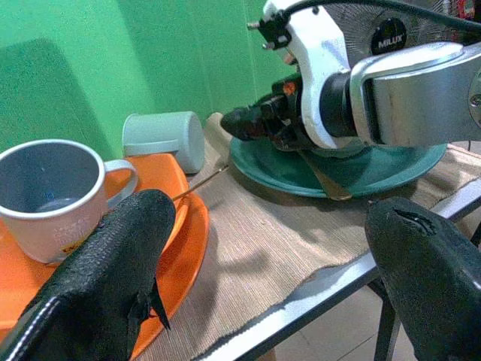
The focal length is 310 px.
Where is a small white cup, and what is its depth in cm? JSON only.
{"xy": [174, 133], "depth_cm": 33.6}
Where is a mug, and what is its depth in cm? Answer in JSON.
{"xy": [54, 202], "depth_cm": 28.1}
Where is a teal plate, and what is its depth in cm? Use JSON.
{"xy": [379, 168], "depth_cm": 31.0}
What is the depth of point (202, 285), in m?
0.244
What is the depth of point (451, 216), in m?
0.259
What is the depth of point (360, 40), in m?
0.687
